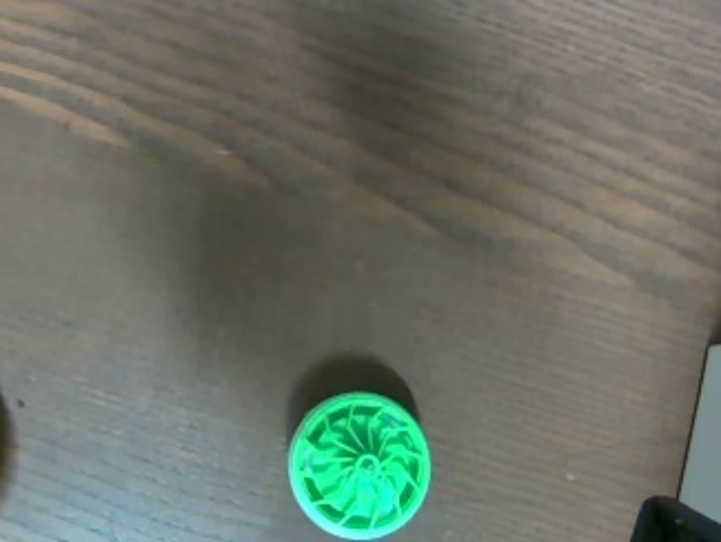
Q: How far should the jaws open to grab the green disc located at (360, 458) (centimeters)?
A: 5.0 centimetres
Q: How far back from the lens is the green disc located at (360, 458) (centimeters)?
A: 25.7 centimetres
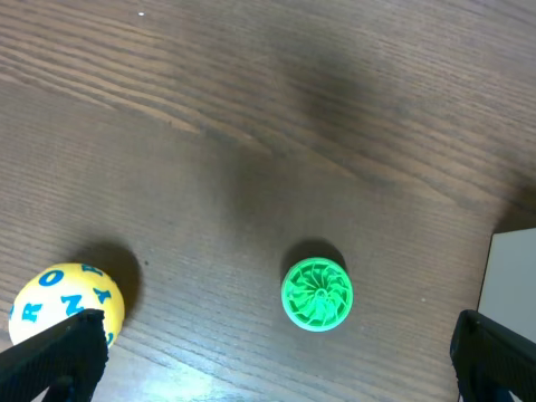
Q: How far back from the lens is the green disc located at (317, 289) (centimeters)?
A: 25.7 centimetres
